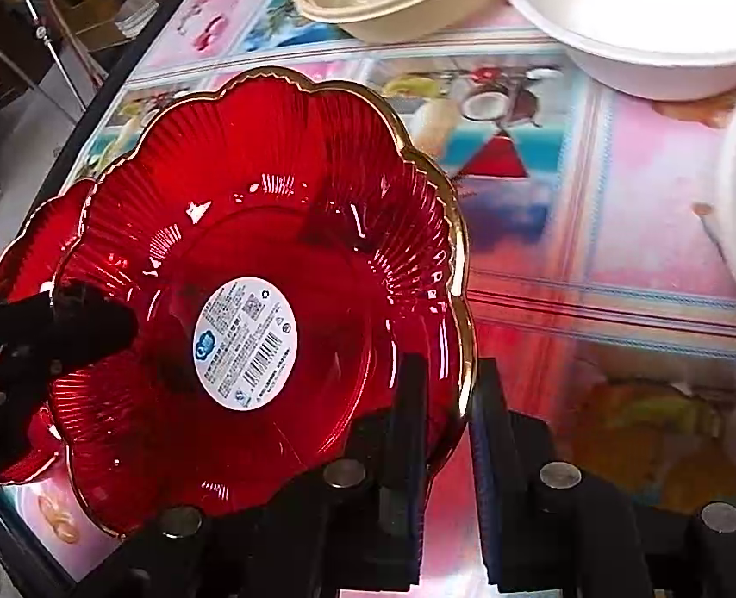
Q1. How far is the spot at pixel (689, 47) from me, looking through this camera in inches? Return JSON.
A1. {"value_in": 8.3}

Q2. How far is the spot at pixel (645, 31) from me, looking through this camera in inches? Return JSON.
A2. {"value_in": 8.9}

Q3. How far is the spot at pixel (360, 294) from me, looking through this camera in inches? Return JSON.
A3. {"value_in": 6.4}

Q4. How far is the spot at pixel (701, 47) from me, looking through this camera in inches? Return JSON.
A4. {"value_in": 8.2}

Q5. How far is the spot at pixel (427, 334) from me, looking through this camera in inches? Return JSON.
A5. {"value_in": 5.7}

